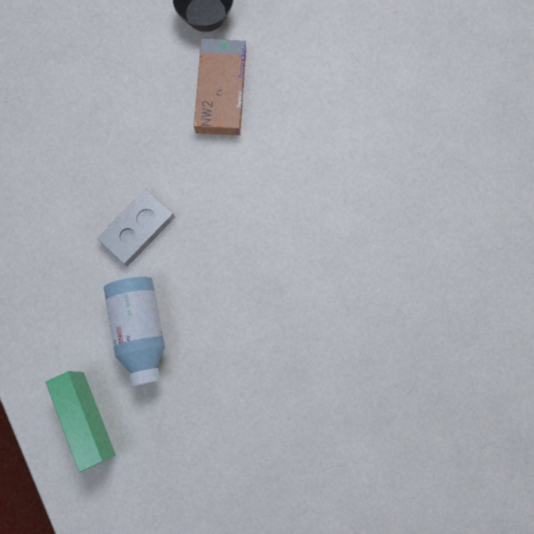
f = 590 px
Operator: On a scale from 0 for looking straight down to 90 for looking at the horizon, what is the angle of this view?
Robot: about 11°
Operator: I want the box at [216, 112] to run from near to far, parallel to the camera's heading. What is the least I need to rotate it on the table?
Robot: about 6°
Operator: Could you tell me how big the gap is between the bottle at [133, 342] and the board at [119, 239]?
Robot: about 25 millimeters
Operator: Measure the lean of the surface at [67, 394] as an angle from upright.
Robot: about 90°
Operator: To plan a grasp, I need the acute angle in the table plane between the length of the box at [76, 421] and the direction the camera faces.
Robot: about 22°
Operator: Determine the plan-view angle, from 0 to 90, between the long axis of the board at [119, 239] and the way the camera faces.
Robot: about 45°
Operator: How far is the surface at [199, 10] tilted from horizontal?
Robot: about 0°
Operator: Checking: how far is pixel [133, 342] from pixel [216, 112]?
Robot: about 282 millimeters
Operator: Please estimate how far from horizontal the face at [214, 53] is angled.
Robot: about 0°
